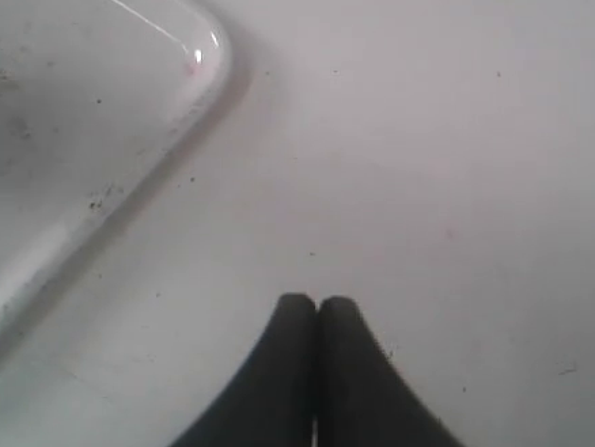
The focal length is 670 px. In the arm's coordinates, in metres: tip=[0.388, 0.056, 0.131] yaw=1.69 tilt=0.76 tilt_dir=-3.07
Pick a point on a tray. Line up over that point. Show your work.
Tray: pixel (49, 68)
Going straight down, the gripper lands at: (293, 403)
Offset right in the picture: about -0.102 m
Offset up in the picture: about 0.128 m
Picture right, in the arm's axes = (cos(yaw), sin(yaw)) = (cos(1.69), sin(1.69)) = (-0.119, 0.993)
Picture up, in the arm's axes = (-sin(yaw), cos(yaw)) = (-0.993, -0.119)
Move = offset right * picture right + offset up * picture up = -0.102 * (-0.119, 0.993) + 0.128 * (-0.993, -0.119) = (-0.115, -0.117) m
New position = tip + move = (0.388, 0.056) + (-0.115, -0.117) = (0.273, -0.061) m
Distance to move = sqrt((-0.115)^2 + (-0.117)^2) = 0.164 m
Lined up before the move (within 0.02 m)? 0.164 >= 0.02, so no
